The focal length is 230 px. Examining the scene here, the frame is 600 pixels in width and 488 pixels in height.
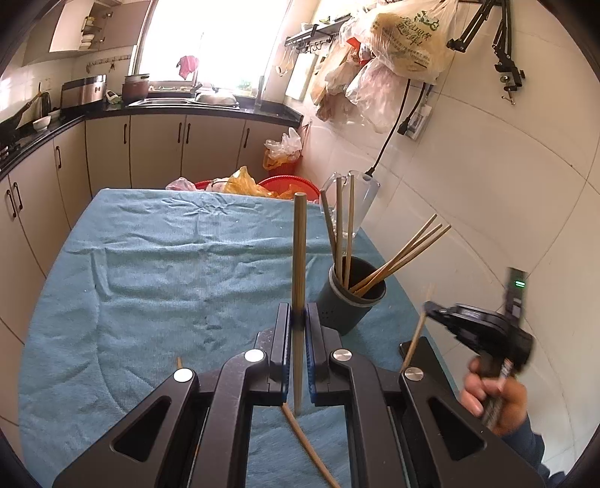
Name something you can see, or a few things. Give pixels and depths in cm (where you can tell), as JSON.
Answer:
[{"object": "cloth", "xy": [169, 270], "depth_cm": 32.7}, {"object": "loose chopstick", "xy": [308, 447], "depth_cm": 19.1}, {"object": "dark grey holder", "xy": [353, 300], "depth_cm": 27.9}, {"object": "glass pitcher", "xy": [360, 203]}, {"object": "wooden chopstick", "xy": [299, 255], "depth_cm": 11.7}]

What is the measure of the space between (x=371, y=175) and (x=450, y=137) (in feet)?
1.028

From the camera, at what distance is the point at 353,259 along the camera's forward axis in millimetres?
330

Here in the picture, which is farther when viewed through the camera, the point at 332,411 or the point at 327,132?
the point at 327,132

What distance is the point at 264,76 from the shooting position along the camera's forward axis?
141.7cm

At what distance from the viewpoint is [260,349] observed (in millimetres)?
89

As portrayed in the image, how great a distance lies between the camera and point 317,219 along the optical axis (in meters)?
0.584

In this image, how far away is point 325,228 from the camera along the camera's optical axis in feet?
1.852

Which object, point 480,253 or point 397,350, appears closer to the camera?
point 397,350

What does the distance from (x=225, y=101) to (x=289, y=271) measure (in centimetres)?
136.3

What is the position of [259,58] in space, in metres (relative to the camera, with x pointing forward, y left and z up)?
(1.354, 0.311, 1.533)

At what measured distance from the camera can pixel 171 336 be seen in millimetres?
252

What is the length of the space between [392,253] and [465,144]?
1.266 ft

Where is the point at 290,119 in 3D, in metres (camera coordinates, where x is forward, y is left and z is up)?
(1.284, 0.051, 0.815)

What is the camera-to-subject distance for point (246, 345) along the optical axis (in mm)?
282

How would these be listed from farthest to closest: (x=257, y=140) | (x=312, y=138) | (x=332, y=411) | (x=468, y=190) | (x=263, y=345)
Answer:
1. (x=257, y=140)
2. (x=312, y=138)
3. (x=468, y=190)
4. (x=332, y=411)
5. (x=263, y=345)

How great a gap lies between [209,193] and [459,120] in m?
0.661

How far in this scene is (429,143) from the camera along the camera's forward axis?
1.671 feet
